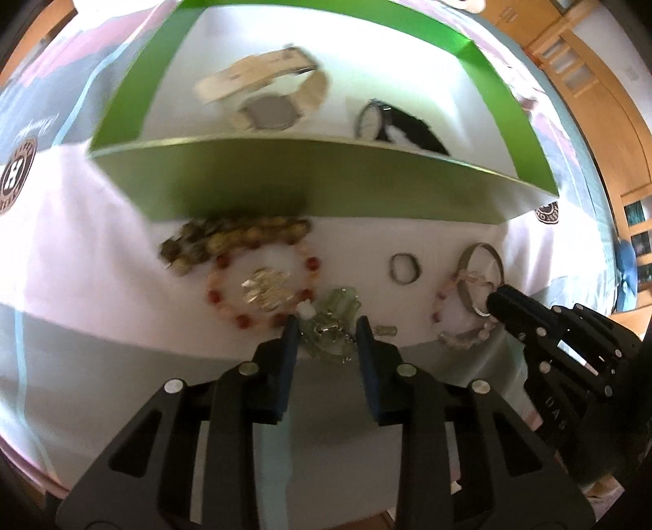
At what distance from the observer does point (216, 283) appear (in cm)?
12.0

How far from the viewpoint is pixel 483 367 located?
0.157 metres

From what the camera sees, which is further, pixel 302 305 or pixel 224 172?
pixel 302 305

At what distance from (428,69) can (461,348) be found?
29.3cm

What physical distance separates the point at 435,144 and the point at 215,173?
6.12 inches

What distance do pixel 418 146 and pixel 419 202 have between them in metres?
0.077

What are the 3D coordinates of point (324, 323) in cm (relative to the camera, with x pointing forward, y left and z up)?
(12.5, 0.1, -3.3)

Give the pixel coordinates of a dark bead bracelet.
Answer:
(228,241)

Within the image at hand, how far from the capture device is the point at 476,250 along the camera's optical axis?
0.174 m

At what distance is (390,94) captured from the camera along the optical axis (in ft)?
0.601

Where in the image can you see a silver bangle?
(481, 277)

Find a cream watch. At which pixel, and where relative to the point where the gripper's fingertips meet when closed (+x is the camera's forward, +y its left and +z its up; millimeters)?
(272, 113), offset (-2, 32, 121)

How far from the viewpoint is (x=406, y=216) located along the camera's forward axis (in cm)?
15.3

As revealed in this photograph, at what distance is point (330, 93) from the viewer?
6.48 inches

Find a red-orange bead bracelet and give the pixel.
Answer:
(261, 294)

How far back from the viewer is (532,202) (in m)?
0.133

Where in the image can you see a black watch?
[390, 126]

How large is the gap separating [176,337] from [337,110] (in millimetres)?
181

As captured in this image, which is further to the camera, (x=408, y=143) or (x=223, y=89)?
(x=408, y=143)

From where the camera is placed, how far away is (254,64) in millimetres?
89

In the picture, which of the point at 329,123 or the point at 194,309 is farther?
the point at 329,123

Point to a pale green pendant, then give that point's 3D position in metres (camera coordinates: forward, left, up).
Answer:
(332, 326), at (0.126, -0.003, -0.034)

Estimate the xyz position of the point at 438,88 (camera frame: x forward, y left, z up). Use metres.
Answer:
(0.211, -0.125, 0.190)
